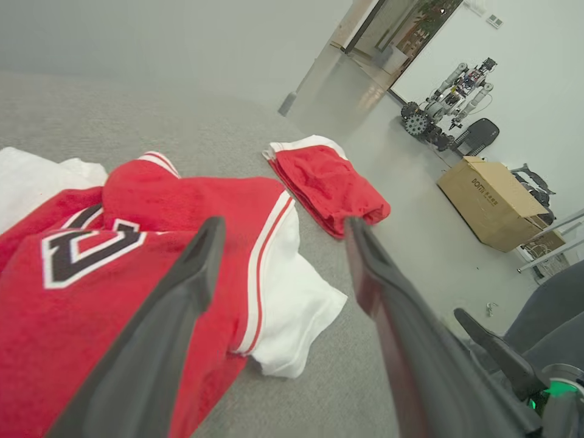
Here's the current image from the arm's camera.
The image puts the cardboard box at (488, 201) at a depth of 198.0 centimetres.
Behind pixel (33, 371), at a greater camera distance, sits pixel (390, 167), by 196.9 centimetres.
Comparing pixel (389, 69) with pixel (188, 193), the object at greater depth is pixel (389, 69).
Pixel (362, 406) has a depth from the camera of 25.9 centimetres.
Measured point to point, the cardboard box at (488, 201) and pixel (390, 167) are 65.3 centimetres apart.
